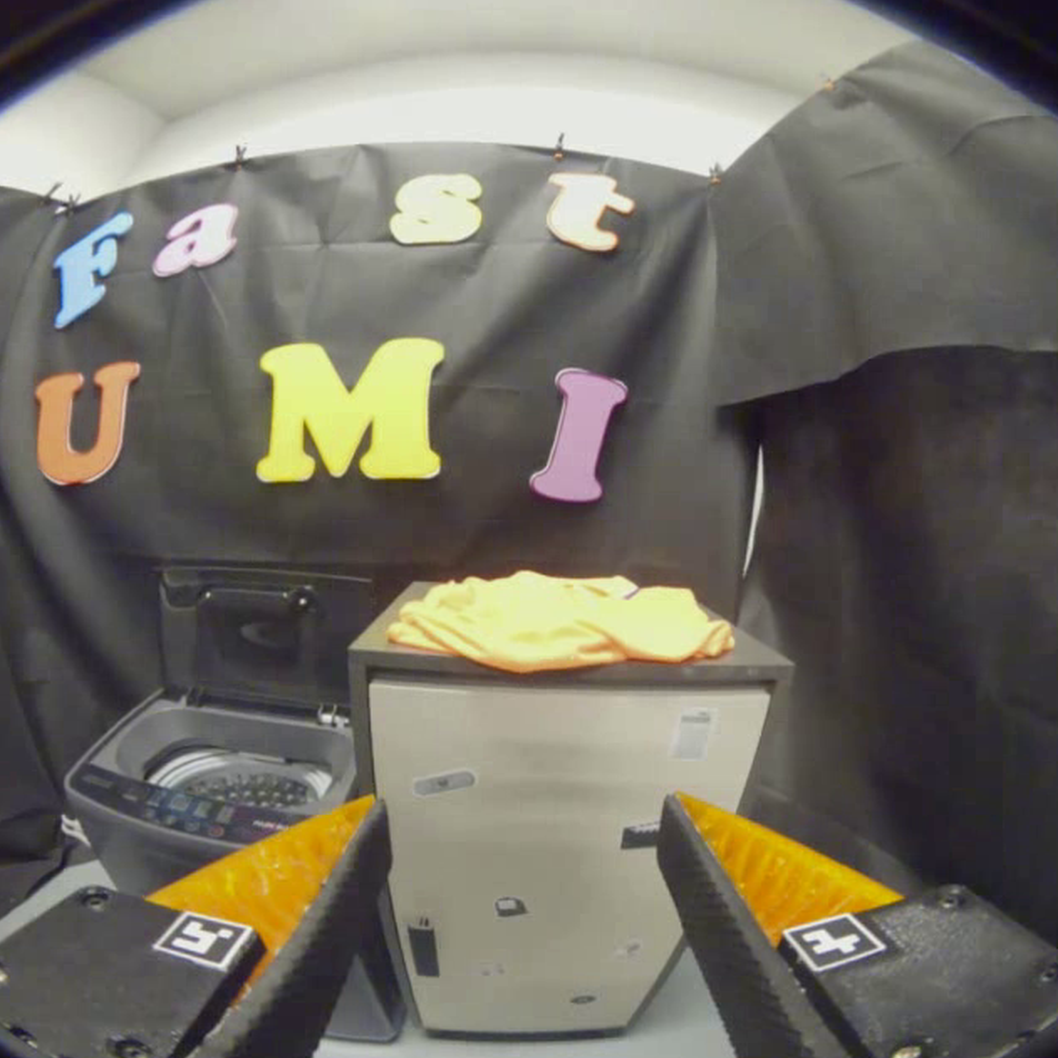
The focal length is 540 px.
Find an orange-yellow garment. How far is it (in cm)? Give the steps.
Position in the image: (530, 622)
Opposite edges: (396, 622), (723, 622)
Span in the image = 723 - 396 = 327 px
Real span ~ 29.6 cm
Distance = focal length * real span / span in the image = 540 * 29.6 / 327 = 48.9 cm
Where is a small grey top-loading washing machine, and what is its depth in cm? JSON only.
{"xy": [225, 760], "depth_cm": 64.4}
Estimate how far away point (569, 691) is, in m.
0.421
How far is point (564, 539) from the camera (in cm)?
104.3
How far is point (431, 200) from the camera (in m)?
0.804
